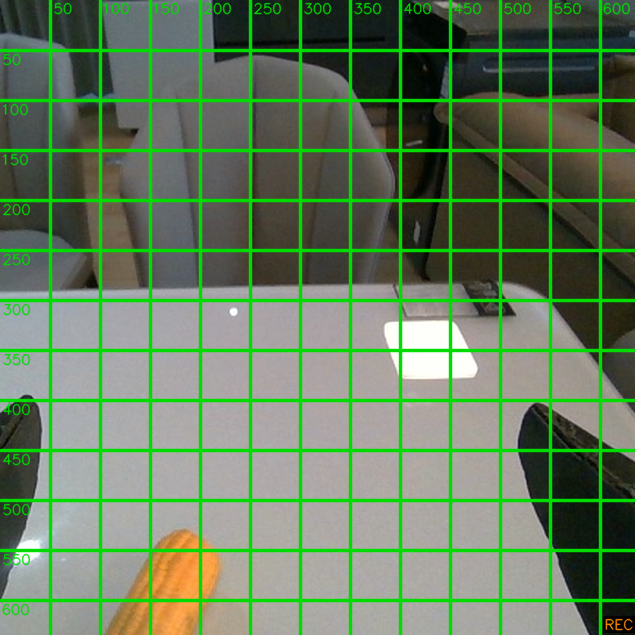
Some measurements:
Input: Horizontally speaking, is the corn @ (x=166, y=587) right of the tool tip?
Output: no
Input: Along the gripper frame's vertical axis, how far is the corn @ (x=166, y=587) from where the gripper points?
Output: down 28.1 centimeters
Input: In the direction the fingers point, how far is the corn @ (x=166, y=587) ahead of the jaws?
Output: 15.0 centimeters
